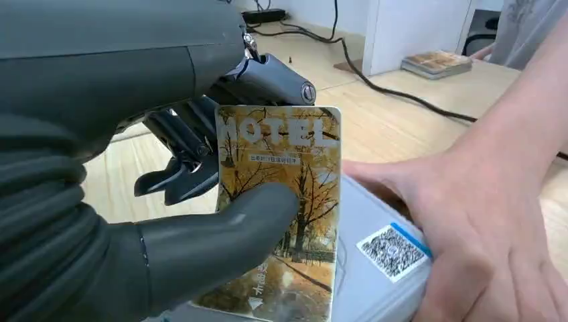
Input: Tell me how far it is between the surface at <426, 267> and the grey card reader at <382, 267>.
Output: Around 0.017 meters, point to point.
